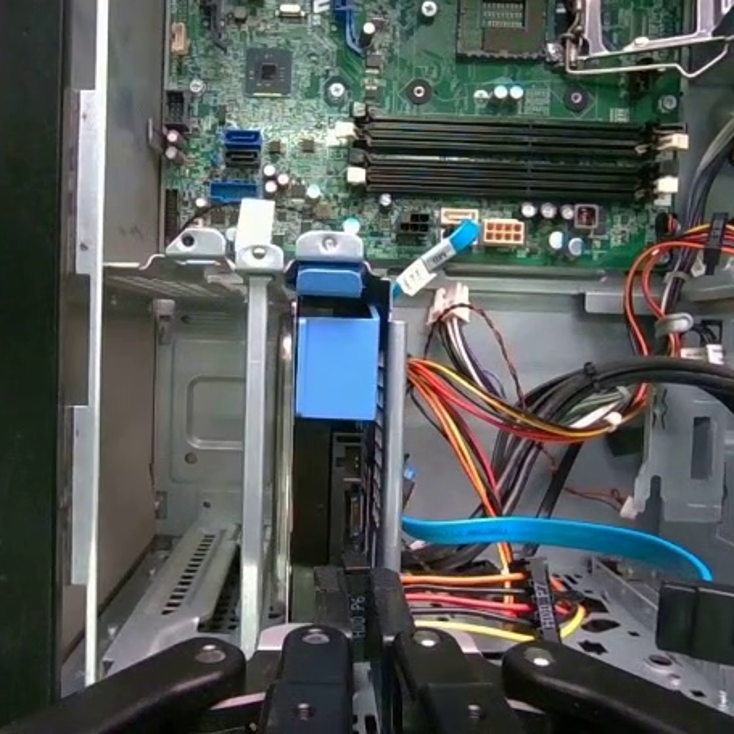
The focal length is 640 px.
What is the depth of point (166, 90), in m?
0.295
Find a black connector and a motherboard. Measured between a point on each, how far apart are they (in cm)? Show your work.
Black connector: at (702, 614), depth ≈ 11.8 cm
Motherboard: at (395, 98), depth ≈ 29.8 cm
Difference across the image ≈ 17.3 cm
Depth difference = 29.8 − 11.8 = 18.0 cm
Distance = √(difference across the image² + depth difference²) = √(17.3² + 18.0²) = 25.0 cm
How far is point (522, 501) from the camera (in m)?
0.315
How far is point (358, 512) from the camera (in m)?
0.170
